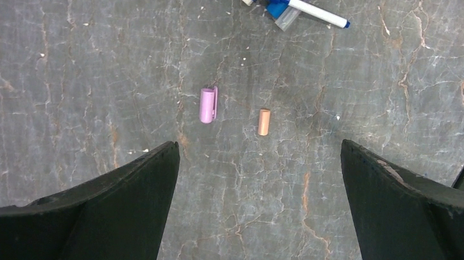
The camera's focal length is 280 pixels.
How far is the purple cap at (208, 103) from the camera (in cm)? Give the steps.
Real size ≈ 4.2 cm
Endpoints: (207, 123), (209, 88)
Size in the image = sqrt((209 - 207)^2 + (123 - 88)^2) = 35 px
Distance from the camera = focal length * real size / size in the image = 280 * 4.2 / 35 = 33.6 cm
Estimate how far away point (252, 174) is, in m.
0.364
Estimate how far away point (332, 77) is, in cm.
32.3
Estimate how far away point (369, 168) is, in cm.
10.7
